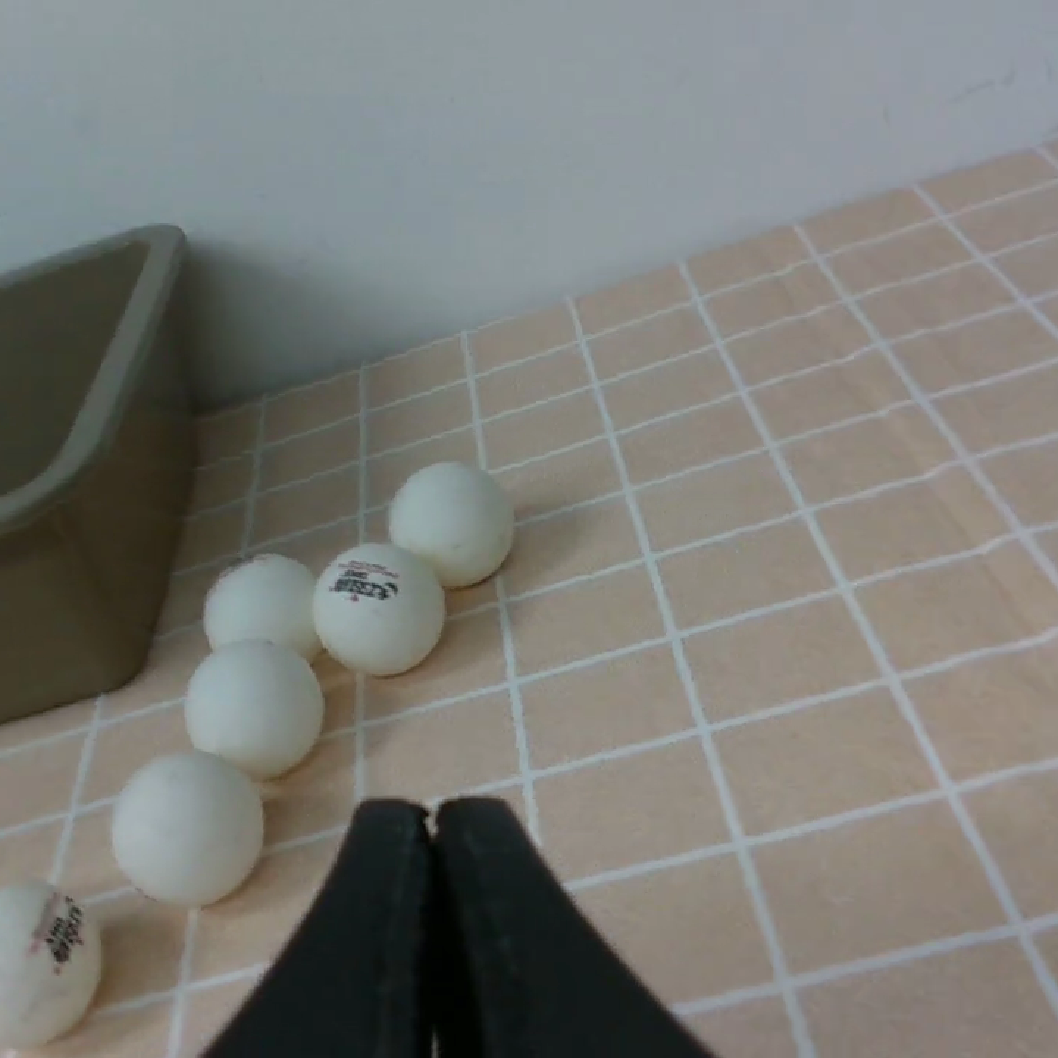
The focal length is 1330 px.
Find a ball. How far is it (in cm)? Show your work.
Pixel: (187, 810)
Endpoints: (187, 753), (187, 905)
Span in pixels = 905 − 753 = 152 px
Physical span ≈ 3.9 cm
Distance from the camera = focal length × physical span / span in pixels = 1330 × 3.9 / 152 = 34.1 cm
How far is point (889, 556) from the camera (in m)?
0.369
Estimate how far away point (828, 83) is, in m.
0.516
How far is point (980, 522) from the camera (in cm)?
36.6
